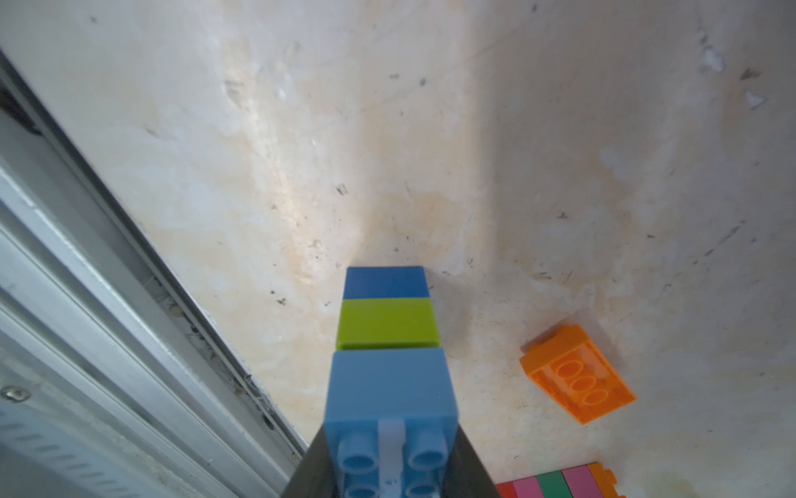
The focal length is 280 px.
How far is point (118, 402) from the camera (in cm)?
14.6
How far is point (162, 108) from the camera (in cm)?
8.1
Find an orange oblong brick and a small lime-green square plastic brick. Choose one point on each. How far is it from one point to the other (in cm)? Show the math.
Orange oblong brick: at (565, 364), depth ≈ 13.2 cm
Small lime-green square plastic brick: at (379, 324), depth ≈ 8.8 cm
Offset across the image ≈ 9.0 cm
Depth offset = 13.2 − 8.8 = 4.4 cm
Distance = √(offset across the image² + depth offset²) = √(9.0² + 4.4²) = 10.0 cm
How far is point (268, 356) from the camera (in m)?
0.137
